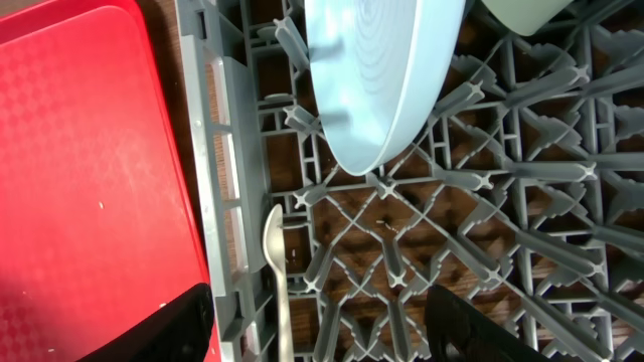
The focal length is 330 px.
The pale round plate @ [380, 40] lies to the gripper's right.
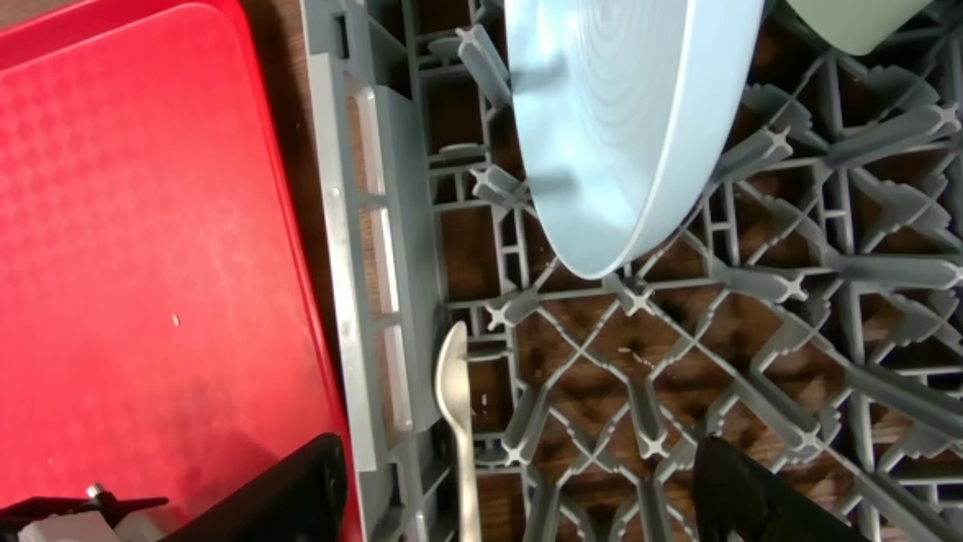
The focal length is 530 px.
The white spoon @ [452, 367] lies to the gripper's left.
